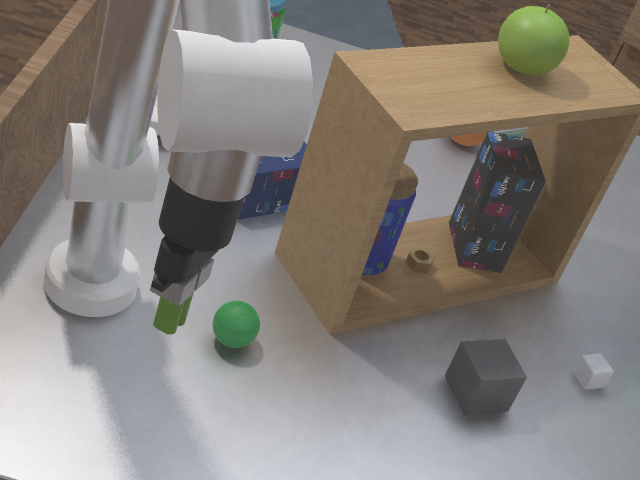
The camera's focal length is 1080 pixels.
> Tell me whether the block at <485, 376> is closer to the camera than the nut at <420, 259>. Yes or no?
yes
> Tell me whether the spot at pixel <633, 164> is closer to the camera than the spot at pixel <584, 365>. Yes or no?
no
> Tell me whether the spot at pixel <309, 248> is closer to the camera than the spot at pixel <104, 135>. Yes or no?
no
